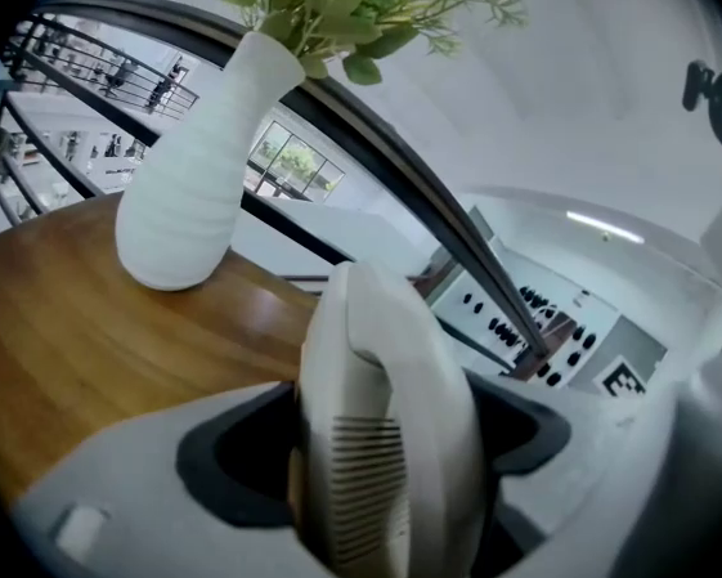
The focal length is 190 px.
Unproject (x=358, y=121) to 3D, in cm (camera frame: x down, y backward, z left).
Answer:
(-30.8, -29.2, 0.9)

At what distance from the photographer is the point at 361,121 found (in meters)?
0.293

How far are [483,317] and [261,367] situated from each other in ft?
15.737

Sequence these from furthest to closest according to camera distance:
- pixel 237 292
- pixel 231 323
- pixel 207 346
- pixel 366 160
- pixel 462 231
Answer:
pixel 462 231
pixel 366 160
pixel 237 292
pixel 231 323
pixel 207 346

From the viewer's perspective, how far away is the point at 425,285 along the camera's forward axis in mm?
2672

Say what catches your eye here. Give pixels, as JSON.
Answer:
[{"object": "ribbed handset", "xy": [390, 474]}]

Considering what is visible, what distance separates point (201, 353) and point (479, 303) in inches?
195.99

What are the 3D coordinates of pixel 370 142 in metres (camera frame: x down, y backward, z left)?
(-0.278, -0.316, -0.013)

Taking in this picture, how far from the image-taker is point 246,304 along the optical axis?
0.818 feet

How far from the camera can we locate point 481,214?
3.587 meters

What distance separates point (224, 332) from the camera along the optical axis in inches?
7.30

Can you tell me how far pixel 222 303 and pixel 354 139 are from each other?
0.352m

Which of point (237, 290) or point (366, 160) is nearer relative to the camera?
point (237, 290)

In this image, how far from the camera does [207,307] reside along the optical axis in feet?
0.629

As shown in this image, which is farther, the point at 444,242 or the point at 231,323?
the point at 444,242

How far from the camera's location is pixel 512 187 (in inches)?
70.75

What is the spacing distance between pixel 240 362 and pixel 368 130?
41.2 centimetres

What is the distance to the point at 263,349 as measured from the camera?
0.688 feet
